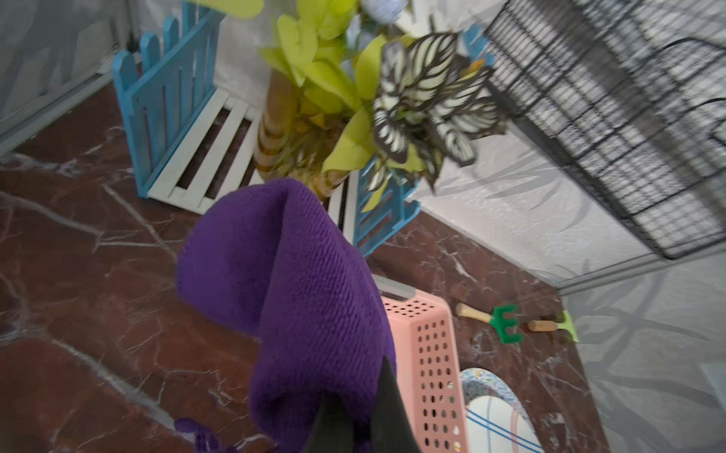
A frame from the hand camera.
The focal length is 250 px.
The point at (213, 171) lies at roughly 34 cm from the camera.
From the point at (213, 171) to the point at (351, 201) it is 22 cm.
The real-world distance between the point at (403, 153) and the point at (235, 93) is approximately 38 cm.
Along the camera's viewing axis, the point at (427, 118) is 21 cm out.
The real-world distance between the point at (72, 117) and the point at (427, 118) is approximately 41 cm.
